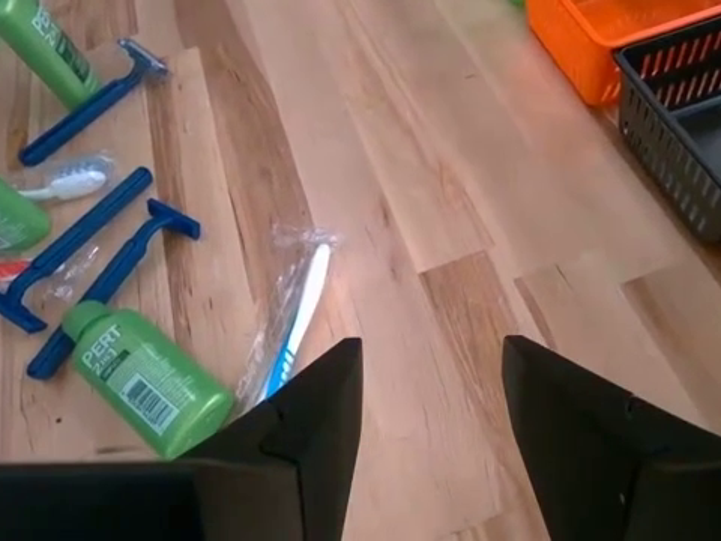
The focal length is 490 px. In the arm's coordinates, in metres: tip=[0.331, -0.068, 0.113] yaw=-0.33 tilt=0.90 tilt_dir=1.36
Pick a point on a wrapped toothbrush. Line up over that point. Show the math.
Wrapped toothbrush: at (292, 307)
Spot straight below the gripper: (459, 452)
Error right in the image ≈ -0.081 m
Error up in the image ≈ 0.070 m
Image right, in the arm's axes = (cos(yaw), sin(yaw)) = (cos(-0.33), sin(-0.33)) = (0.946, -0.324)
Image up, in the arm's axes = (-sin(yaw), cos(yaw)) = (0.324, 0.946)
Move = error right × image right + error up × image up = -0.081 × (0.946, -0.324) + 0.070 × (0.324, 0.946) = (-0.054, 0.092) m
Target = tip + move = (0.331, -0.068) + (-0.054, 0.092) = (0.277, 0.024) m
Length of the move = √((-0.054)² + 0.092²) = 0.107 m
Already lined up (within 0.02 m)? 0.107 ≥ 0.02, so no
